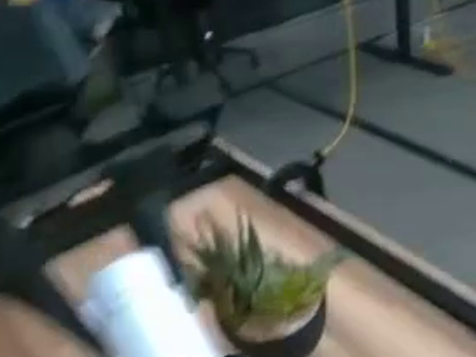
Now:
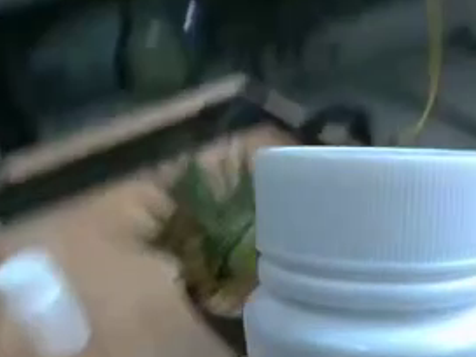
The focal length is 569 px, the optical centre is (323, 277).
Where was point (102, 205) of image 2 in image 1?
[109, 248]
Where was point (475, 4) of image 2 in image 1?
[386, 15]
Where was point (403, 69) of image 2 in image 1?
[321, 77]
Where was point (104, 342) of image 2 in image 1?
out of view
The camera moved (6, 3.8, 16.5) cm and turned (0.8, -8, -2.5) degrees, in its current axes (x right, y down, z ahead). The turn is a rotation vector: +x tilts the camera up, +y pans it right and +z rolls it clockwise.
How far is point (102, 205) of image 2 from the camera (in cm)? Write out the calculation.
Match in image 1: (109, 248)
Lens distortion: small
With the camera's turn undone = (109, 248) rotated by (-0.8, 8, 2.5) degrees = (197, 250)
Shift in x = 197 - 102 = 95 px
Pixels from centre = 197 - 323 = -126 px
Depth = (focal length × move right - pixels from centre × move ahead) / shift = (569 × 6 - (-126) × 16.5) / 95 = (3414 - (-2079)) / 95 = 5493 / 95 = 57.8 cm
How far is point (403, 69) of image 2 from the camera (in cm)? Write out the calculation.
Match in image 1: (321, 77)
Lens distortion: small
With the camera's turn undone = (321, 77) rotated by (-0.8, 8, 2.5) degrees = (409, 86)
Shift in y = 86 - 69 = 17 px
Pixels from centre = 86 - 277 = -191 px
Depth = (focal length × move down - pixels from centre × move ahead) / shift = (569 × 3.8 - (-191) × 16.5) / 17 = (2162.2 - (-3151.5)) / 17 = 5313.7 / 17 = 312.6 cm
